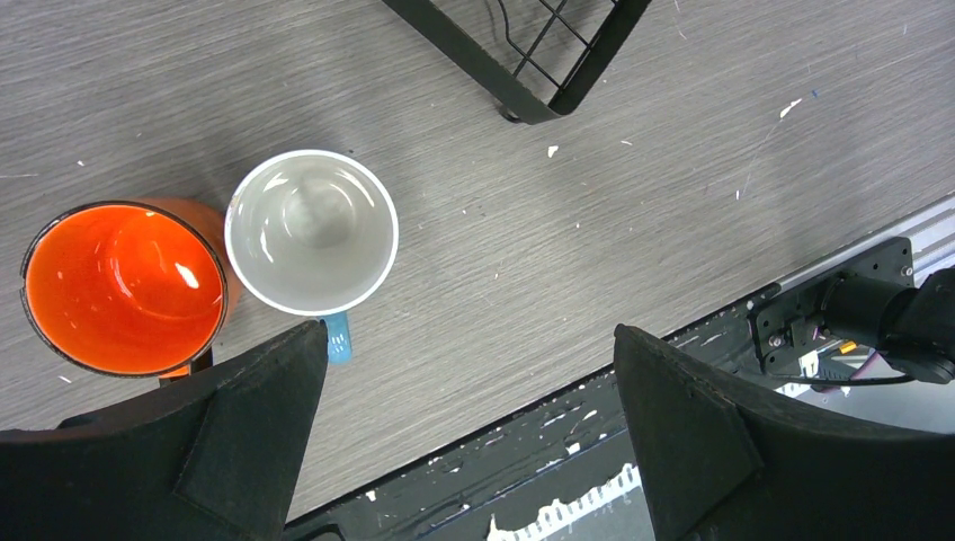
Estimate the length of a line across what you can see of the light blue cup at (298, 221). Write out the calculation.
Physical size ≈ 8.1 cm
Endpoints: (246, 176), (375, 288)
Apparent size = √((375 - 246)² + (288 - 176)²) = 171 px
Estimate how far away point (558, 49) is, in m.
0.351
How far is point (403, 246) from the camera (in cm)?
35.6
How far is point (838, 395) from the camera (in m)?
0.523
